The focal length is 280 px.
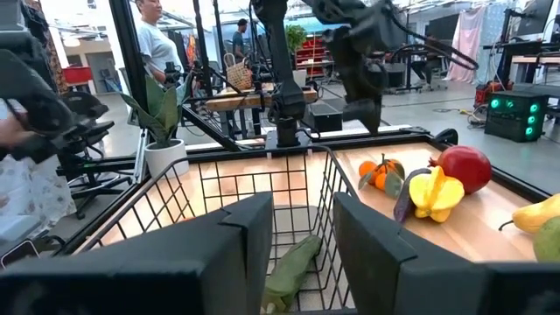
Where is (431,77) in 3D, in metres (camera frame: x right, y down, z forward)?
(2.207, -1.146, 4.071)

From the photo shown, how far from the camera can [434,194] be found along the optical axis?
0.401 meters

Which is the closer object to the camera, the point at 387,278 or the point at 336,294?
the point at 387,278

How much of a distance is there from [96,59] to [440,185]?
4038 millimetres

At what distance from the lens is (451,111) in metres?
3.498

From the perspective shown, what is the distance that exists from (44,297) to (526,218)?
0.475m

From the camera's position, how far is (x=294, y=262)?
0.340 meters

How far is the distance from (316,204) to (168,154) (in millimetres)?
388

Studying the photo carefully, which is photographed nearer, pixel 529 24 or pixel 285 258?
pixel 285 258

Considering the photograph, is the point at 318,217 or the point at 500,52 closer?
the point at 318,217

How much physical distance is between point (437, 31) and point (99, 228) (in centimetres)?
443.9

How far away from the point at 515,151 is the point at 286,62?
103.76 inches

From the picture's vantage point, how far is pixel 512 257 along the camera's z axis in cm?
33.5

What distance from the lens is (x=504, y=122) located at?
2.625 m

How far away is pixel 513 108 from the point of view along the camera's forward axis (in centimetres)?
254.0

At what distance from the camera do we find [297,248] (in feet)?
1.180

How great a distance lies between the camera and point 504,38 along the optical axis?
2842 mm

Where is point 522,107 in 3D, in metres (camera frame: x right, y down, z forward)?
(2.144, -0.436, 2.470)

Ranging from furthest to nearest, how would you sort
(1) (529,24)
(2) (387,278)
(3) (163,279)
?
(1) (529,24) → (2) (387,278) → (3) (163,279)

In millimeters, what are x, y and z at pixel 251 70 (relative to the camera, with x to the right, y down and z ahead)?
(-181, -575, 1890)

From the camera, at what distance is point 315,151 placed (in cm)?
76.0

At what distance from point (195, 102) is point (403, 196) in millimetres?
1457

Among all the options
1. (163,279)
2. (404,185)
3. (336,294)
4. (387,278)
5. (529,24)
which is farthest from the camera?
(529,24)
